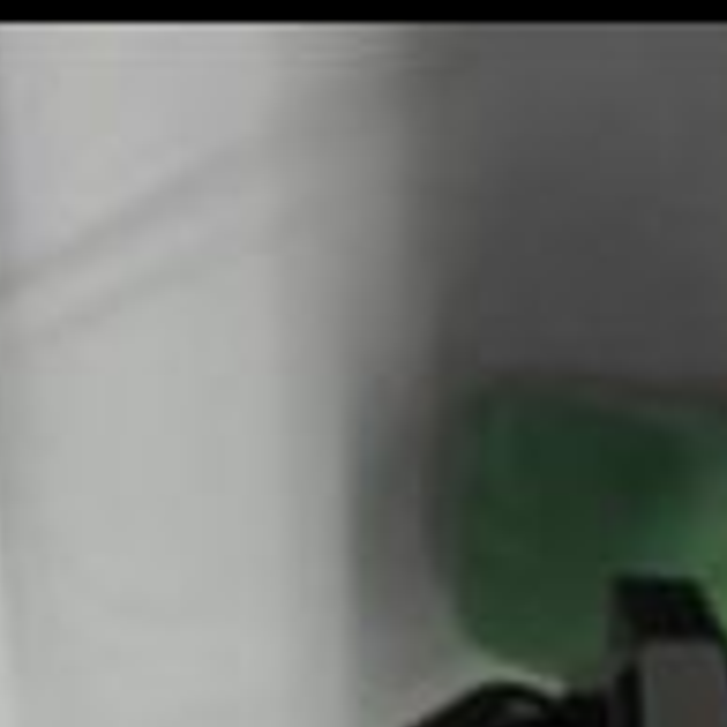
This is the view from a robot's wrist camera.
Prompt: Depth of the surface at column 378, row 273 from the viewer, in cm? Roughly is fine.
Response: 25 centimetres.

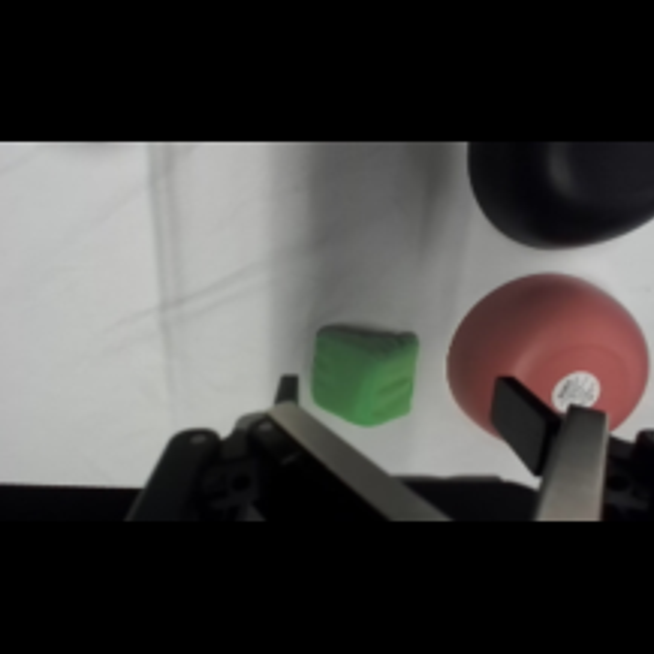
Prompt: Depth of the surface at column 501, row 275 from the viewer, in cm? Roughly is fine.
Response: 34 centimetres.

